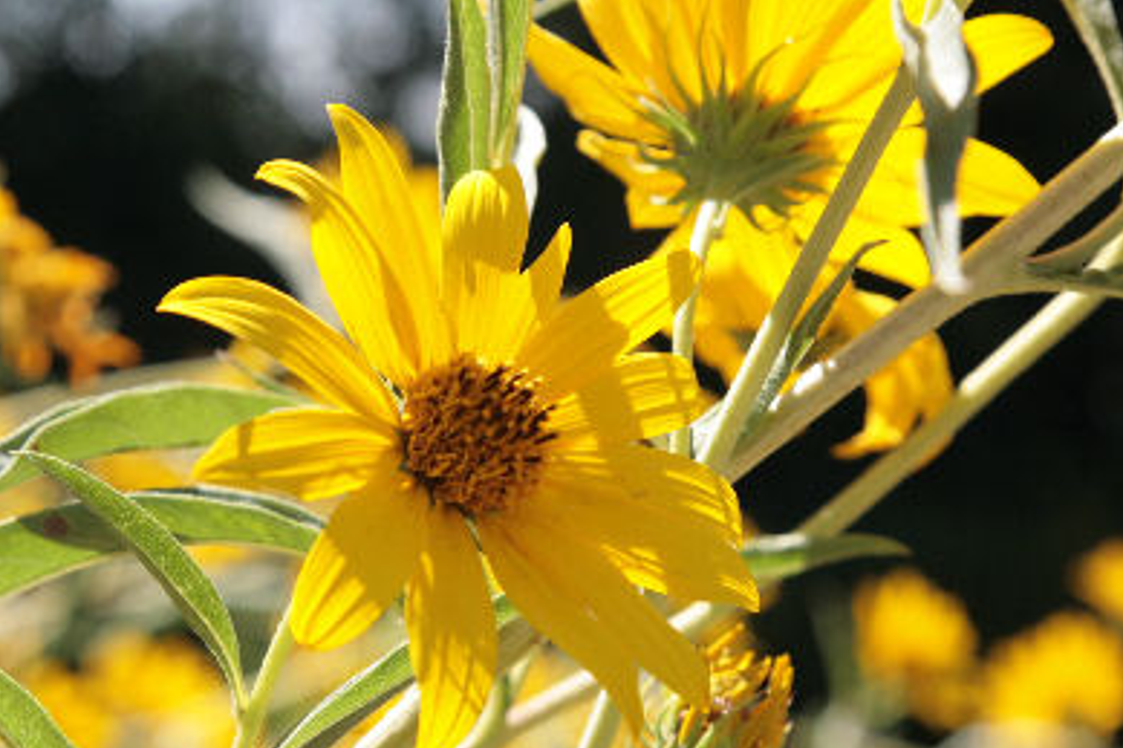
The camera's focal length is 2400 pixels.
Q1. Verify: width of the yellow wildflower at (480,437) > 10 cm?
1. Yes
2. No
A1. 2

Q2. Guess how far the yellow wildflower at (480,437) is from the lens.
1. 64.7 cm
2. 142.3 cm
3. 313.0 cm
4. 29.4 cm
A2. 4

